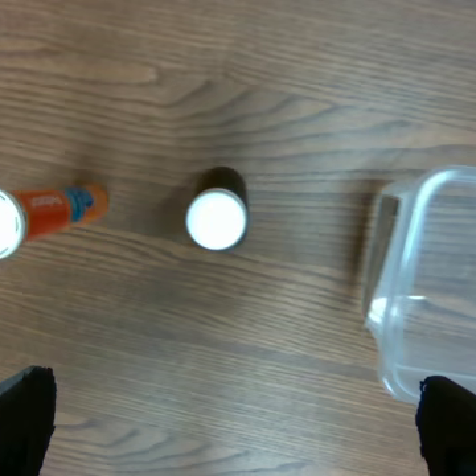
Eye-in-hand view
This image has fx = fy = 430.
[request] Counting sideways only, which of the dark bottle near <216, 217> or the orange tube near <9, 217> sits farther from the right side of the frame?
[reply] The orange tube.
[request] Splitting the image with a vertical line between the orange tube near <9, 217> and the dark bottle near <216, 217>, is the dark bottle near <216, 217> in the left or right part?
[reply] Right.
